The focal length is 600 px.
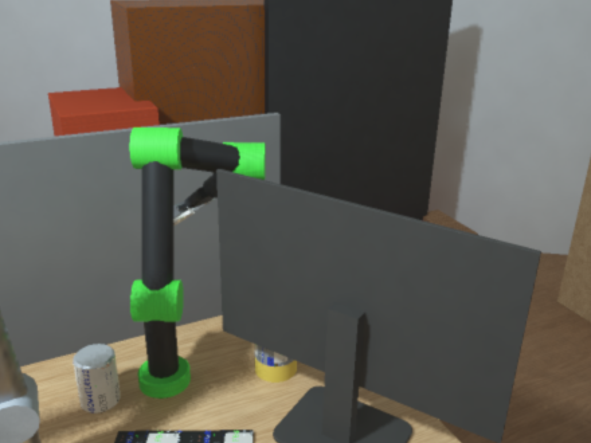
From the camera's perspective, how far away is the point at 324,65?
238.5 cm

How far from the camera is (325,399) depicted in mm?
1064

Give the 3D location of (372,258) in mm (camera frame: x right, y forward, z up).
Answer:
(120, 934, -57)

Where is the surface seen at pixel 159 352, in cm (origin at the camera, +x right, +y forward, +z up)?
(-26.0, 117.0, -25.0)

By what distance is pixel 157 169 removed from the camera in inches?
43.62

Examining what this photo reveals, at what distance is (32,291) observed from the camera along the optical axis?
1.479 m

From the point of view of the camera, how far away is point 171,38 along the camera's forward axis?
6.993 ft

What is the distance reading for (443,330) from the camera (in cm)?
91.1

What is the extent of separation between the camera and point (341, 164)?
8.576 ft

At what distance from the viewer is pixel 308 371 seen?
4.180ft

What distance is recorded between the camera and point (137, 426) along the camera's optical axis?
1.129 metres
